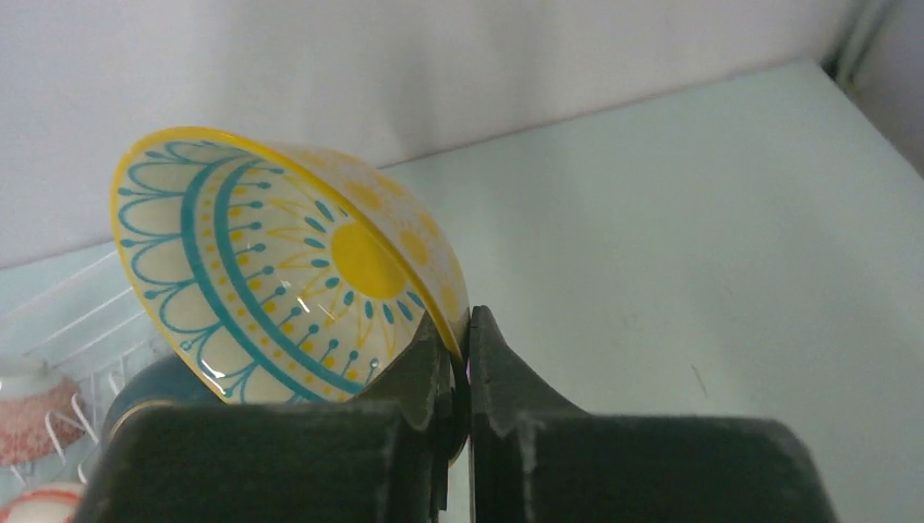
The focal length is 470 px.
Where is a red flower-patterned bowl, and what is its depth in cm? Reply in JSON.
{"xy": [39, 391], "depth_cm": 37.7}
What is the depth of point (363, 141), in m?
0.528
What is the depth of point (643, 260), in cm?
42.5
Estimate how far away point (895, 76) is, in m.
0.456
